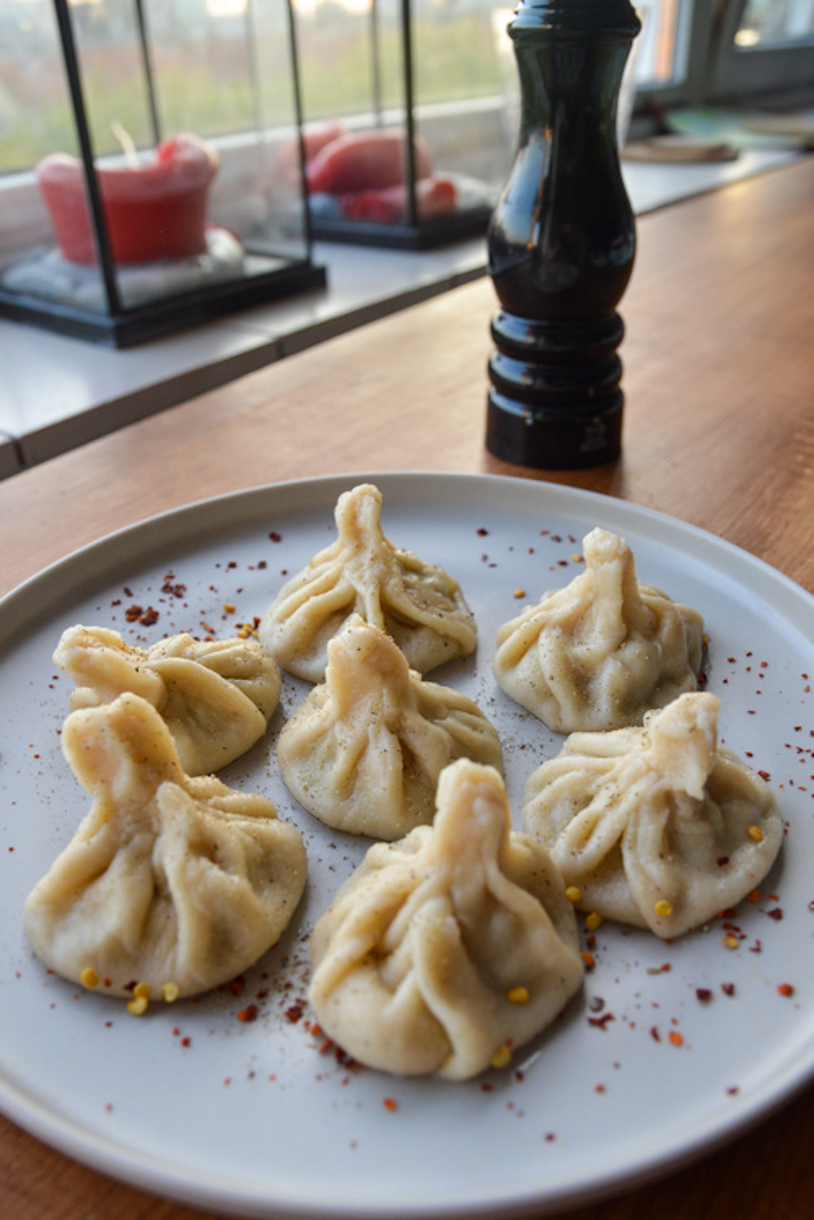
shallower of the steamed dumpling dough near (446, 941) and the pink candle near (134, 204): the steamed dumpling dough
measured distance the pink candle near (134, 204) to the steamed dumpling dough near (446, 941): 0.503 metres
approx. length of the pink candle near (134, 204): 0.078 metres
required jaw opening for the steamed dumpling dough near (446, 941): 0.072 metres
